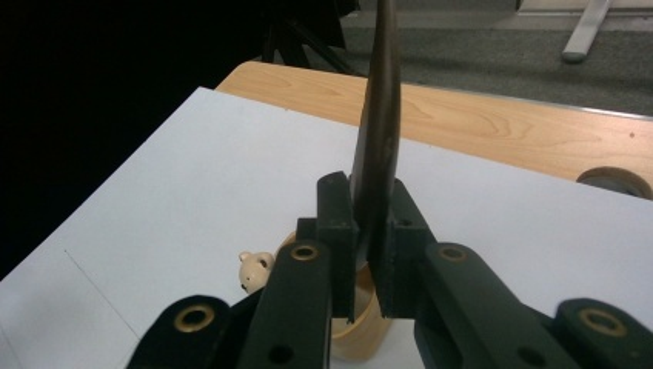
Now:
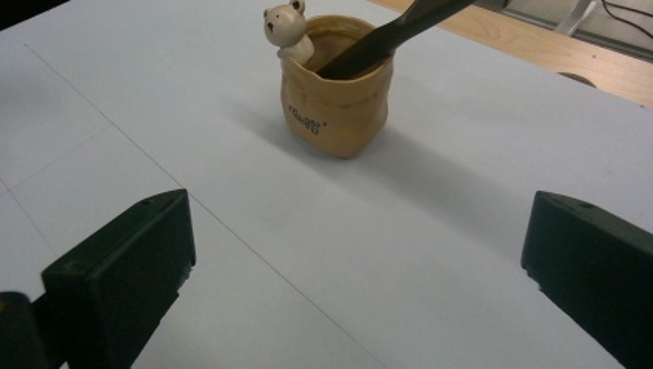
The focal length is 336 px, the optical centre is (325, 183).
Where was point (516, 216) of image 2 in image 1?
out of view
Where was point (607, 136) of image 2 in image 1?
out of view
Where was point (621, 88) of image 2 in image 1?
out of view
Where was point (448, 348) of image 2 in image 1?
out of view
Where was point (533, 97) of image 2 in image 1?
[566, 228]
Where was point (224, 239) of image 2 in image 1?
out of view
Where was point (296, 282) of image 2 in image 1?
out of view
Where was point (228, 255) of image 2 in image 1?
out of view
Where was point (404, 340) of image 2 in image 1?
out of view
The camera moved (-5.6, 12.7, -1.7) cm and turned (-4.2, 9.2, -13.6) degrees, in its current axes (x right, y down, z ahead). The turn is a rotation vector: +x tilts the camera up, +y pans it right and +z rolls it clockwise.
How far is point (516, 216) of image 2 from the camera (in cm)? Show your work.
Same point in image 1: out of view, so can't triangulate
Depth: about 23.2 cm
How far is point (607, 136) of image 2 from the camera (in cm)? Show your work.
Same point in image 1: out of view, so can't triangulate
Depth: about 26.6 cm
